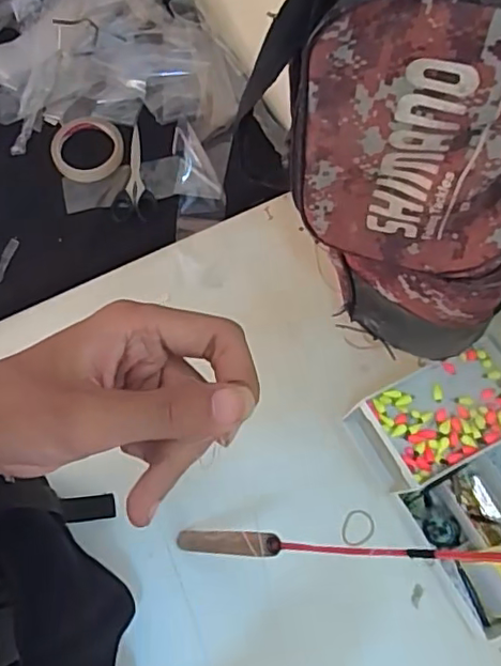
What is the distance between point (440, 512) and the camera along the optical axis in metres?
0.662

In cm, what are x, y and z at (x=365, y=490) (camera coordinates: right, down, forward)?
(10.9, 15.5, 66.7)

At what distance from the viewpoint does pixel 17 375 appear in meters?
0.231

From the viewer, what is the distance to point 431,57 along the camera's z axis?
0.963ft

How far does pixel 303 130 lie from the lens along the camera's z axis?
36.6 cm

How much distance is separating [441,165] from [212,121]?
0.478m

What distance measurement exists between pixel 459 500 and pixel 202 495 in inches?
10.14

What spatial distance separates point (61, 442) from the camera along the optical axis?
0.731ft

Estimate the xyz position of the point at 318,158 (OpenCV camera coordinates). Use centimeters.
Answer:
(4.0, -11.2, 38.0)

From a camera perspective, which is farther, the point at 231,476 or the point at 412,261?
the point at 231,476

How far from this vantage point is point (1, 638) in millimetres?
384

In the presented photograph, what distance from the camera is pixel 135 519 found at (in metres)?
0.225

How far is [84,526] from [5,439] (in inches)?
16.73

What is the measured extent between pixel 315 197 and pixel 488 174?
0.359 ft

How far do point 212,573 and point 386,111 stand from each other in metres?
0.483

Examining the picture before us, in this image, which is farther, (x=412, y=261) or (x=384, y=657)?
(x=384, y=657)

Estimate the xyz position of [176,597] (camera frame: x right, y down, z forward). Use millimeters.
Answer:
(-82, 258, 628)

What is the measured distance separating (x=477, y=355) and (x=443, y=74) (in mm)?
392

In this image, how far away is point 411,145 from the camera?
347 mm

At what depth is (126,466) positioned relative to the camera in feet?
2.135
